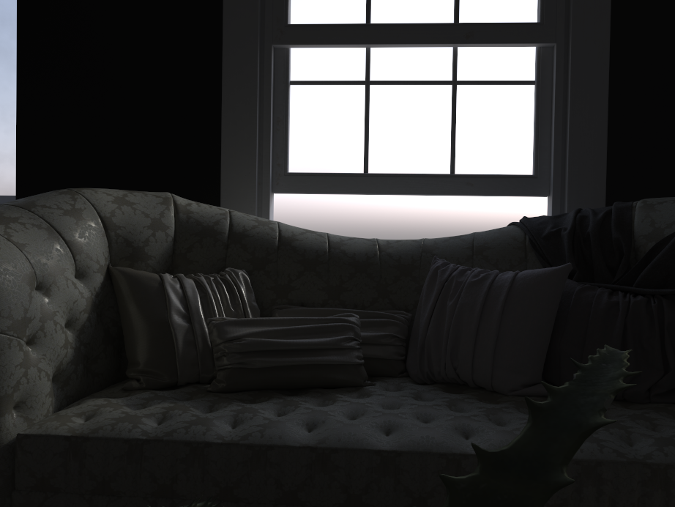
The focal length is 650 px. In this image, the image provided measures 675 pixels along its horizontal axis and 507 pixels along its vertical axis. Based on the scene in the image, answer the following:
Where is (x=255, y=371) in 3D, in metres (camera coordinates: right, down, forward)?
(-0.26, 0.38, 2.08)

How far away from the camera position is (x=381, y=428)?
1.76 metres

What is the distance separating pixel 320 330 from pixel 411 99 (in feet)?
4.91

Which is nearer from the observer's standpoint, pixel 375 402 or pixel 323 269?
pixel 375 402

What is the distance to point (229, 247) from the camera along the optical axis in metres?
2.62

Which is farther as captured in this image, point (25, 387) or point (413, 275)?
point (413, 275)

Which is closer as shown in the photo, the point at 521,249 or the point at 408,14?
the point at 521,249

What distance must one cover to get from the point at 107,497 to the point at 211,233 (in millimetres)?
1156

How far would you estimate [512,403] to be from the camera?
1986 mm

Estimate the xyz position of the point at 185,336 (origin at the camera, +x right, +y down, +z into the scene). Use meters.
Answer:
(-0.51, 0.28, 2.19)

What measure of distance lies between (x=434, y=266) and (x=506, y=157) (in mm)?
997

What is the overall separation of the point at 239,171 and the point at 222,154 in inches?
4.5

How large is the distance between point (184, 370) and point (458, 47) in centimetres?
206

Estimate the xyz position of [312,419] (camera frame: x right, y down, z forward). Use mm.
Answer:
(-70, 462, 1809)

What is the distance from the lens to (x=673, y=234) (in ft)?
7.30

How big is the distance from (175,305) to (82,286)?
0.31 meters

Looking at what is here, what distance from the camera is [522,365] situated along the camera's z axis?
82.8 inches

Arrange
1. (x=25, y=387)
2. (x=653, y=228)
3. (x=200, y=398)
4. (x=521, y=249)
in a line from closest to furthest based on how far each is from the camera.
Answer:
(x=25, y=387), (x=200, y=398), (x=653, y=228), (x=521, y=249)

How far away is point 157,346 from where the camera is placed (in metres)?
2.16

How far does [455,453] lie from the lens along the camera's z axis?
5.30 ft

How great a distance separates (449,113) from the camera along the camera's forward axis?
126 inches

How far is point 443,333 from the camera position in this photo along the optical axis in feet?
7.44

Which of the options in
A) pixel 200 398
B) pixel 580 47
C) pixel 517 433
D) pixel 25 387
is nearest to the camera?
pixel 517 433
